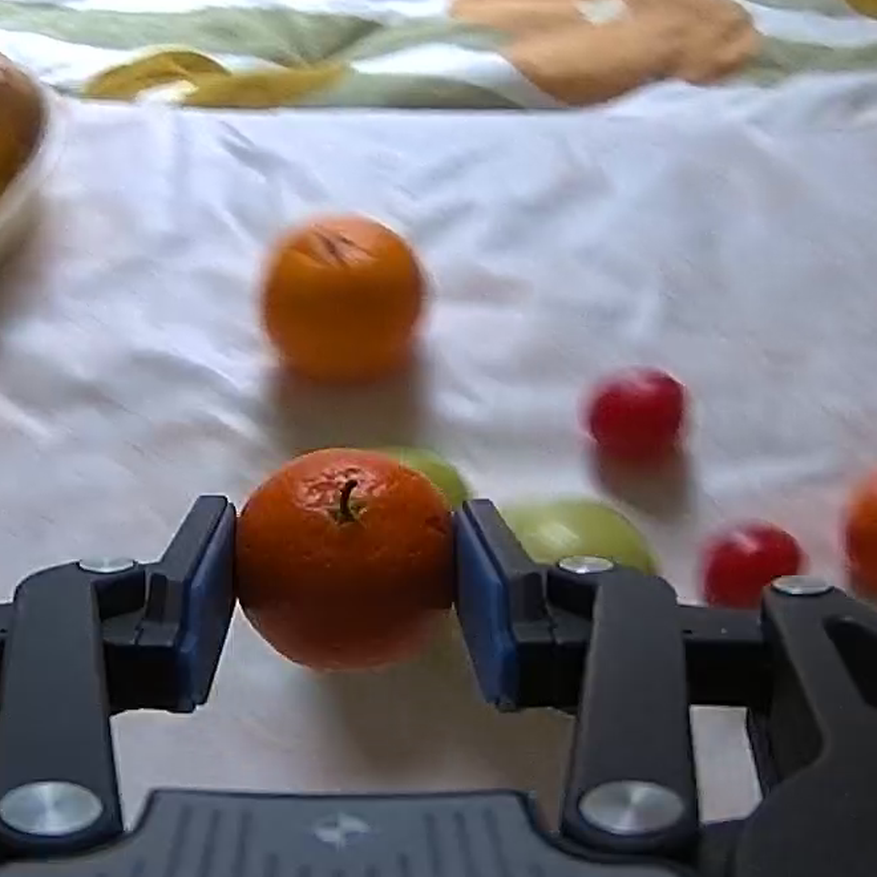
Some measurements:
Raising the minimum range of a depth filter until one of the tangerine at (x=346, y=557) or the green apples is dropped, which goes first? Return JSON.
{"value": "the tangerine"}

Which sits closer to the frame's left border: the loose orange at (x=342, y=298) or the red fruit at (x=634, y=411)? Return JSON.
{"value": "the loose orange"}

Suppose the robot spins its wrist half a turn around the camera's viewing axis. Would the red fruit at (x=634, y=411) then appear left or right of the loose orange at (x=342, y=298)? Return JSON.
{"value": "left"}

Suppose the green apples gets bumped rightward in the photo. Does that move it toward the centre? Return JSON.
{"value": "no"}

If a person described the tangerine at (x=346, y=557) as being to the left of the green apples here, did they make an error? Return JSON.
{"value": "no"}

